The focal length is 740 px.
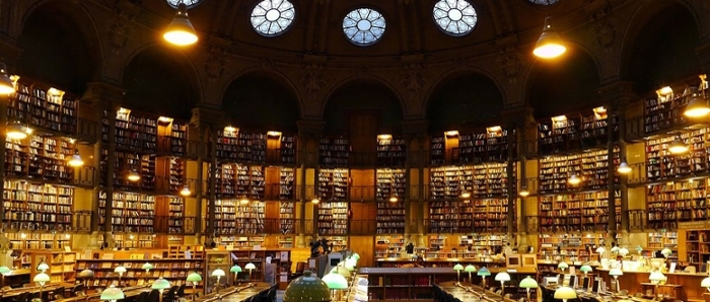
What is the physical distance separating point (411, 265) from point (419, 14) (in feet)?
32.1

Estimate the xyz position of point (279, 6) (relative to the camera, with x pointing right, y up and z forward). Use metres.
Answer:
(-2.87, 5.49, 28.28)

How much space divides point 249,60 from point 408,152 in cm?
701

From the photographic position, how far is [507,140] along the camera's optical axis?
2689cm

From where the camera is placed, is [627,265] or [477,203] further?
[477,203]

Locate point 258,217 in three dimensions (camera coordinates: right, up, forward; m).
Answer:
(-3.64, -2.49, 27.94)

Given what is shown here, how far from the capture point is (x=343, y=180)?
29234mm

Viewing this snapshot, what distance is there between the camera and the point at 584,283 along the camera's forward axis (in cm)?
1518

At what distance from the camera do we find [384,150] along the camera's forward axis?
1158 inches

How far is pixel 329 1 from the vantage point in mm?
28078

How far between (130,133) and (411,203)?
35.1 feet

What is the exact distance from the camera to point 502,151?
88.7 ft

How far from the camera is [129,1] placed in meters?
23.1

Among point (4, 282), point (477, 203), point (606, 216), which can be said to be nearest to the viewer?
point (4, 282)

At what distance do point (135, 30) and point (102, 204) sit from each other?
558cm

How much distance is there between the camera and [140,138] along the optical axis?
2484cm

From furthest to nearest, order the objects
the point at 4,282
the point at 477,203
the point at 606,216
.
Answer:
1. the point at 477,203
2. the point at 606,216
3. the point at 4,282

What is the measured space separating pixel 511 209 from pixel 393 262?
4729mm

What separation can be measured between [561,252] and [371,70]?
10.0 meters

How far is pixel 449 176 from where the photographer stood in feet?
93.1

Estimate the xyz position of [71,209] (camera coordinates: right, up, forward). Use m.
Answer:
(-8.38, -1.72, 22.00)

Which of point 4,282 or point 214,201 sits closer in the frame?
point 4,282

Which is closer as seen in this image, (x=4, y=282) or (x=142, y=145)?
(x=4, y=282)
